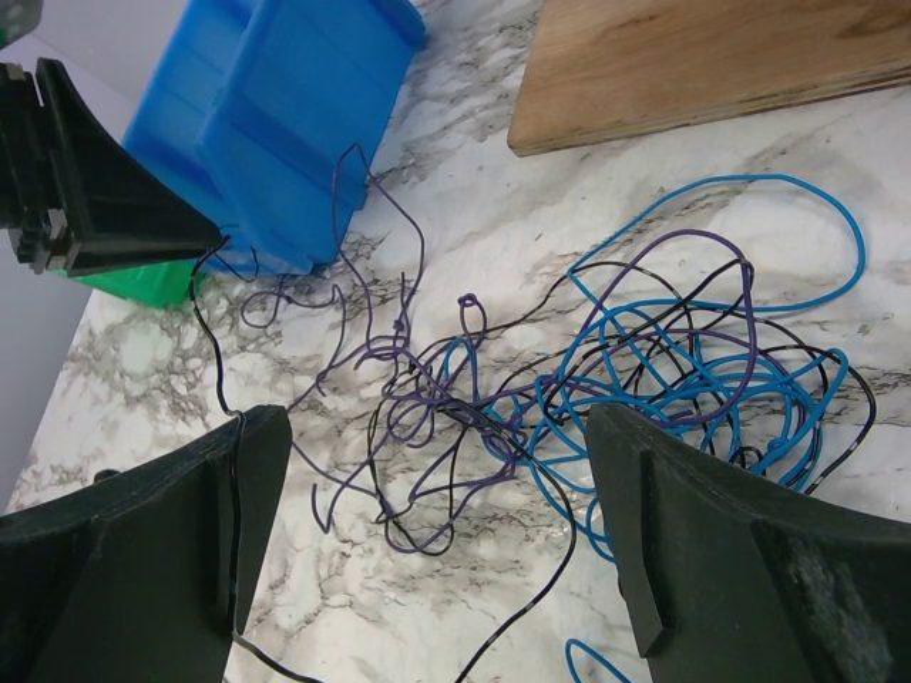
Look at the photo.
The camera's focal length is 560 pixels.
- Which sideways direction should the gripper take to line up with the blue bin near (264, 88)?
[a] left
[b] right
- a
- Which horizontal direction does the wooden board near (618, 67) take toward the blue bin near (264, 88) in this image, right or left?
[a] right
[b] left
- b
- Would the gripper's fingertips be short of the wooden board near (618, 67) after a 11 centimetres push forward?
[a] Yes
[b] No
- a
